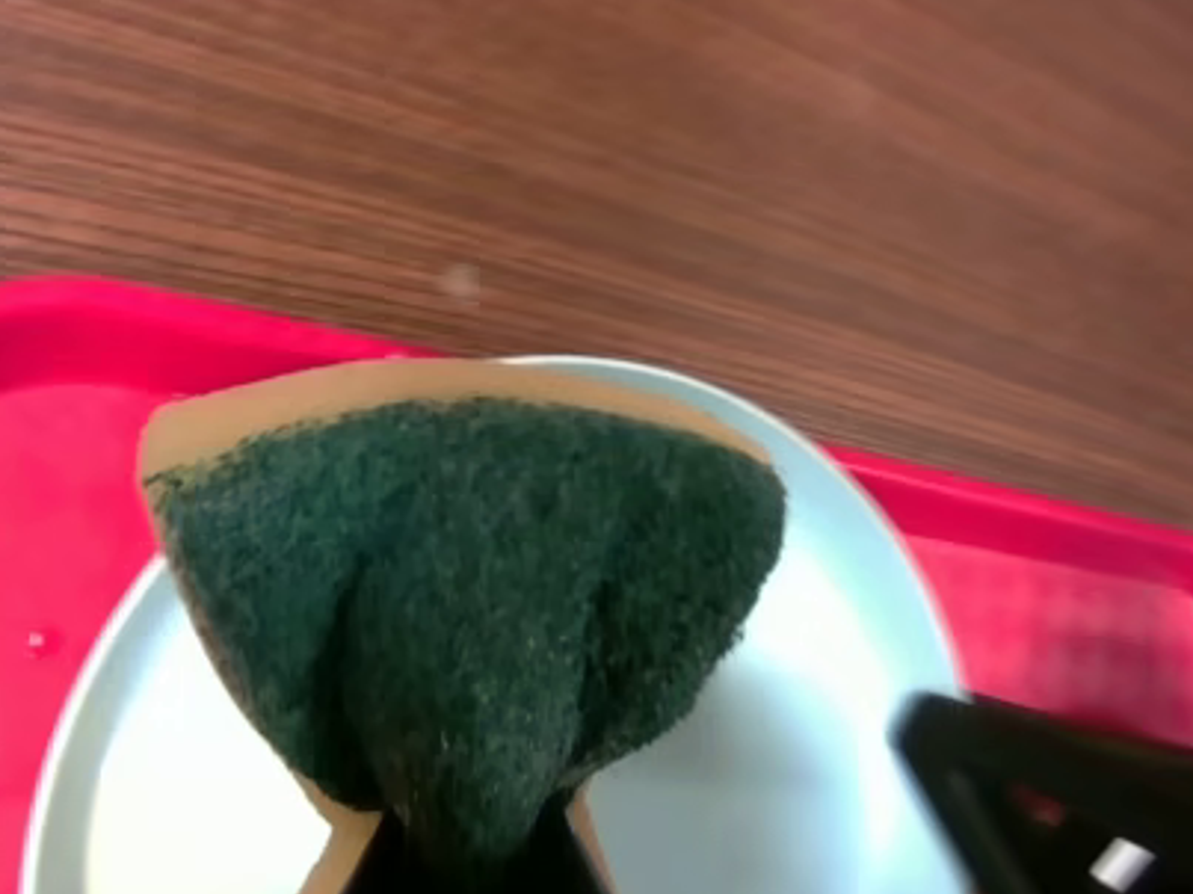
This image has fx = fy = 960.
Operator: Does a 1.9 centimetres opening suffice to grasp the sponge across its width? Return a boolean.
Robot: False
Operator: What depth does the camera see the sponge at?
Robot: Roughly 7.7 centimetres.
